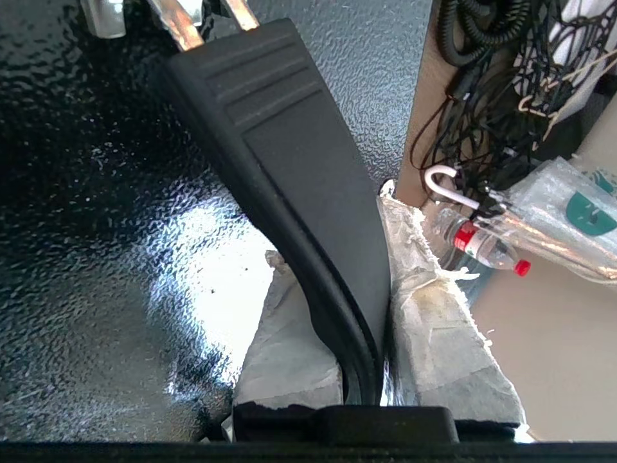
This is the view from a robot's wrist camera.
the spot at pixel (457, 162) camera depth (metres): 0.805
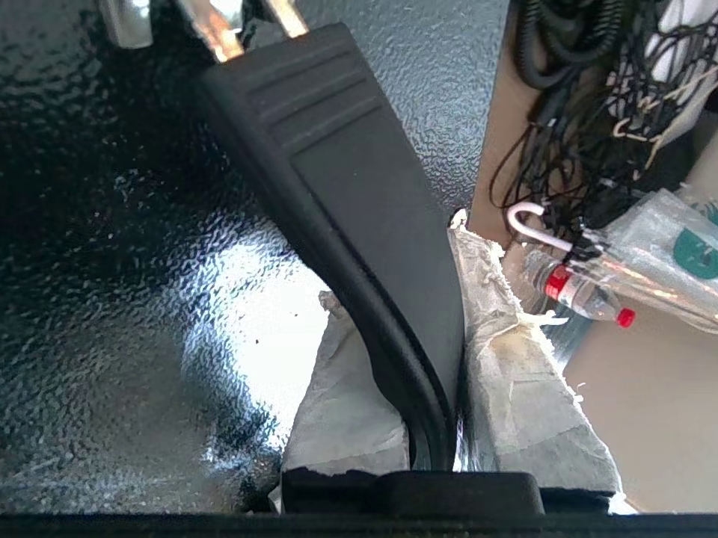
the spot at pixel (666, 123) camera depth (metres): 0.832
